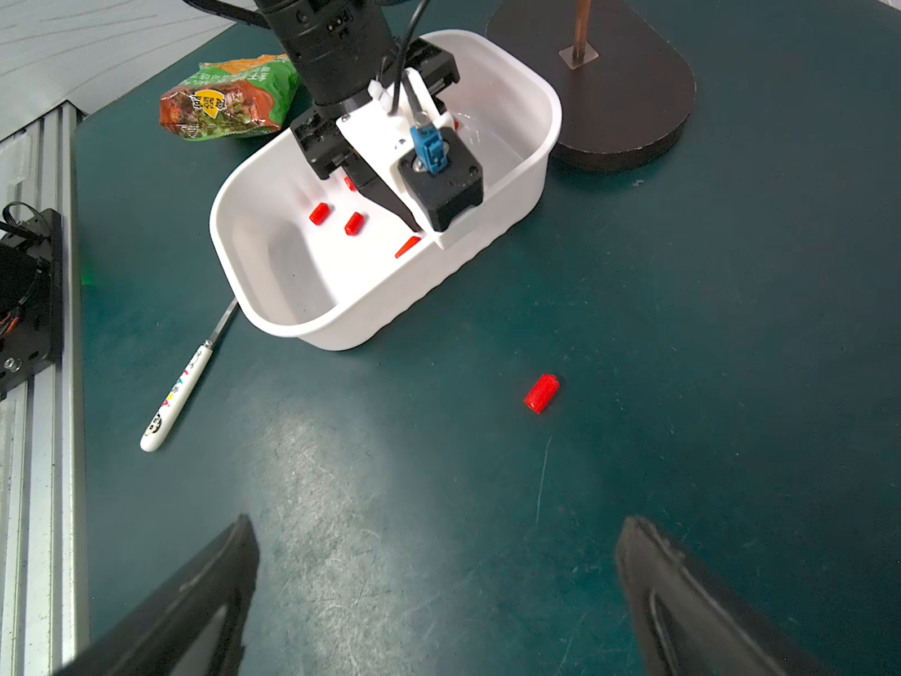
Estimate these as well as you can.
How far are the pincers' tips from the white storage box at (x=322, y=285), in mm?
Approx. 260 mm
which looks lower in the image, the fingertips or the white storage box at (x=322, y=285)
The fingertips
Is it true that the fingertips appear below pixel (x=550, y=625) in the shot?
No
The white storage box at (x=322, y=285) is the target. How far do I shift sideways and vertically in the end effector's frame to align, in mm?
Left: 93 mm, down: 23 mm
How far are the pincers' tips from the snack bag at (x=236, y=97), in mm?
Approx. 408 mm
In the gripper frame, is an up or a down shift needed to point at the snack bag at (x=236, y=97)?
Up
